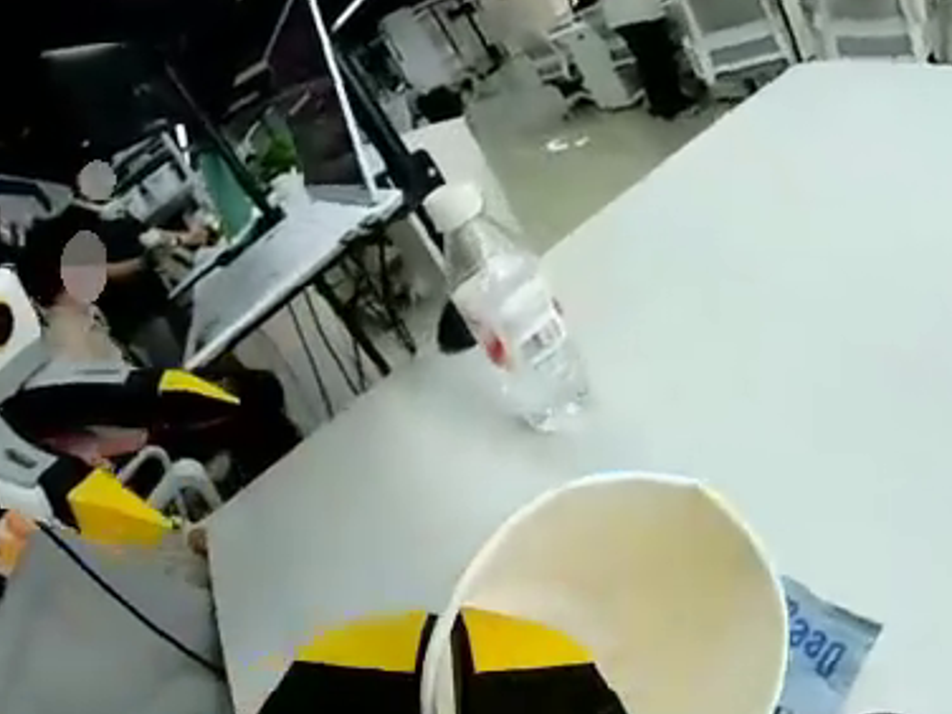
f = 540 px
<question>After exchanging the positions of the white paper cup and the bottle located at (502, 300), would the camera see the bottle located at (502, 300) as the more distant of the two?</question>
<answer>no</answer>
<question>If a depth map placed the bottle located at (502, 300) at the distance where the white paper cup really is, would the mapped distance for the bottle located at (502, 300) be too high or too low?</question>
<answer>too low</answer>
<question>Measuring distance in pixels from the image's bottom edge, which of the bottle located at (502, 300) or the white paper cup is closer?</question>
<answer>the white paper cup</answer>
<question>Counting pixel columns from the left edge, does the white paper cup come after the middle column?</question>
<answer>yes</answer>
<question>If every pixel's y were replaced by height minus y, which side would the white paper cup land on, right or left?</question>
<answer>right</answer>
